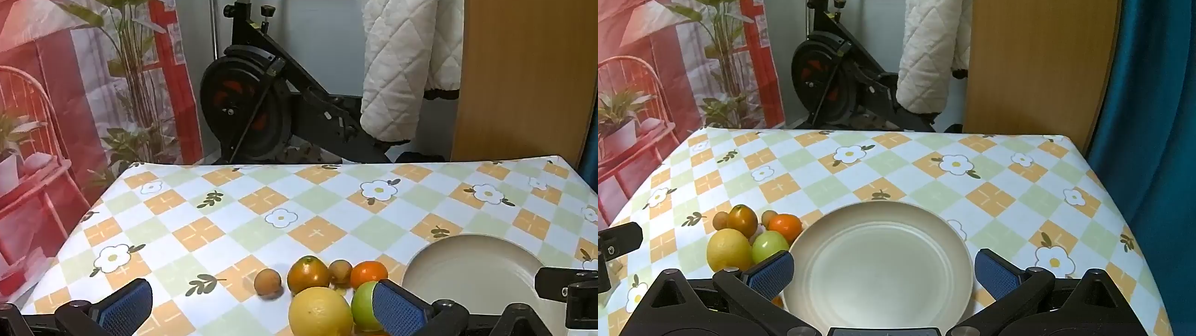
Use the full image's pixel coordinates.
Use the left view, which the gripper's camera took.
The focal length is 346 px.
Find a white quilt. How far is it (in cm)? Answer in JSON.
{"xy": [408, 42], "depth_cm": 71.2}
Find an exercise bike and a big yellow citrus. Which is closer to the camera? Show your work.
Exercise bike: at (260, 107), depth: about 131.5 cm
Big yellow citrus: at (320, 318), depth: about 27.0 cm
Comparison: 27.0 < 131.5
Closer: big yellow citrus
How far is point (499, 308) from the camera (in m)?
0.284
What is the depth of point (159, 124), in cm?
107.9
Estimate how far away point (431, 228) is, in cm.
40.8
